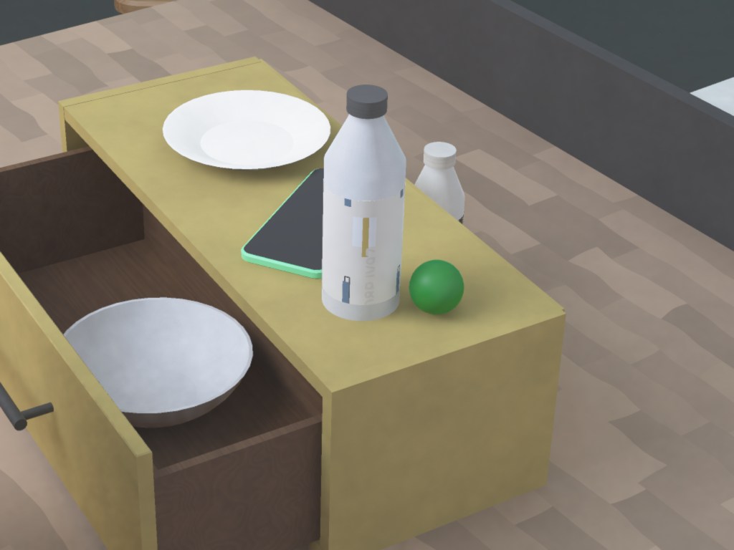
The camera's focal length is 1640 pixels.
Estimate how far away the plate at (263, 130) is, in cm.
148.3
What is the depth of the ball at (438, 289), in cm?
127.6
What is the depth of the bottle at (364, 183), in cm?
129.8
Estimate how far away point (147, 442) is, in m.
1.386
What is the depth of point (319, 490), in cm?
126.7
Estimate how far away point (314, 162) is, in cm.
147.6
